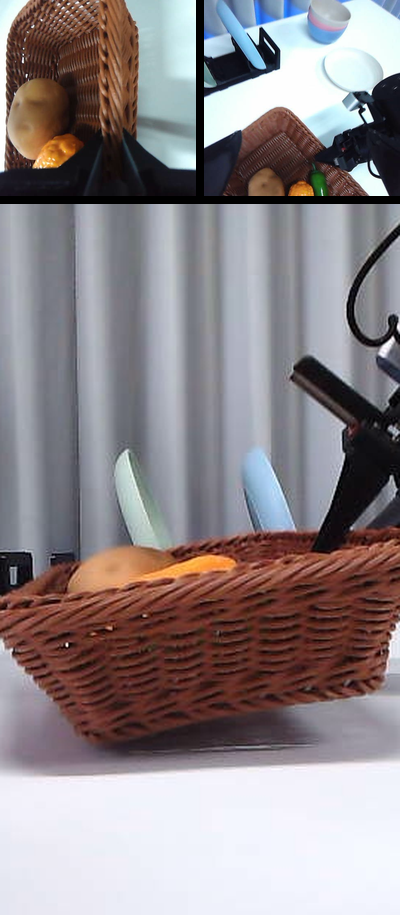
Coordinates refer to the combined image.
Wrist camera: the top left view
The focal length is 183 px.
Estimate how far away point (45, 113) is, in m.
0.193
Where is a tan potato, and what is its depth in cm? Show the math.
Position in the image: (35, 114)
Edge pixels: (14, 95), (56, 134)
Size in the image = √((56 − 14)² + (134 − 95)²) = 57 px
True size ≈ 6.4 cm
Depth = focal length × true size / size in the image = 183 × 6.4 / 57 = 20.5 cm
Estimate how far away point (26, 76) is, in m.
0.244
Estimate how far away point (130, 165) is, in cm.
9.1
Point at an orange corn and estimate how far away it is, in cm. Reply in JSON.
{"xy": [58, 151], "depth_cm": 17.4}
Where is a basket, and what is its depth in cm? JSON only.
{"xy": [117, 73], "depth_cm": 11.2}
